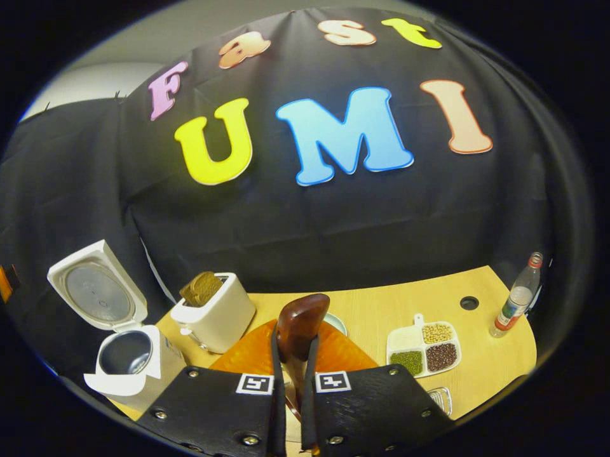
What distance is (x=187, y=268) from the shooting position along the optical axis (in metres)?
0.719

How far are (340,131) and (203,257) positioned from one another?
0.672 metres

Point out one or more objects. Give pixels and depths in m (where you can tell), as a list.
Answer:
- bottle (515,298)
- white rice cooker (131,365)
- dark wooden spoon (299,320): 0.094 m
- divided white tray (423,349): 0.275 m
- white toaster (213,311): 0.366 m

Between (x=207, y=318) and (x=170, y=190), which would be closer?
(x=207, y=318)

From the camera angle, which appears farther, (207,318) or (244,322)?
(244,322)

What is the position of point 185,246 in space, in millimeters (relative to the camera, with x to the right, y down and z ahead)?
(-458, 78, 685)

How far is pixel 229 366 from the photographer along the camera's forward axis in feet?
0.235

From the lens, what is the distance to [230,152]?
560 mm

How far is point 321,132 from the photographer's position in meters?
0.499

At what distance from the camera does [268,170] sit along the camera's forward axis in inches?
22.07

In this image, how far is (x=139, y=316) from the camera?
28.5 centimetres

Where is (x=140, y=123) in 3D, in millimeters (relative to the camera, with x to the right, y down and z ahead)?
(-702, -534, 543)

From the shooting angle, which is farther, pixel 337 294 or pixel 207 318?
pixel 337 294

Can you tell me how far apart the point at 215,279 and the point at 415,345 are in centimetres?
48.4

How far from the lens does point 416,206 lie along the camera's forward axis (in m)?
0.498

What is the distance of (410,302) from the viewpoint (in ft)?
1.406

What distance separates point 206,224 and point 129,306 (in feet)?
1.393

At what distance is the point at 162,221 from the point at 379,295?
2.701 feet
